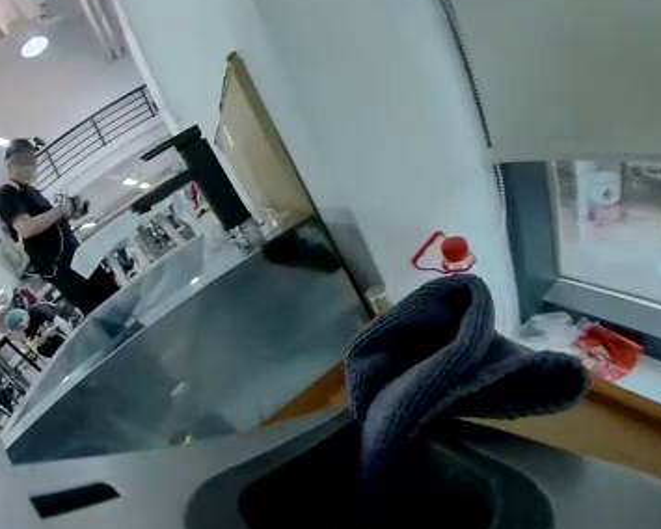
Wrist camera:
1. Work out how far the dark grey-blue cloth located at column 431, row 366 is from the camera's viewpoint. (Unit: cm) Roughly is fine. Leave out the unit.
8
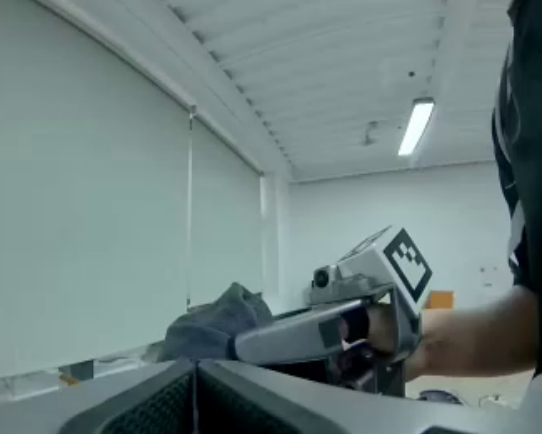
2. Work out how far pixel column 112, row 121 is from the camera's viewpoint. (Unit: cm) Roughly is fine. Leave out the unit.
120
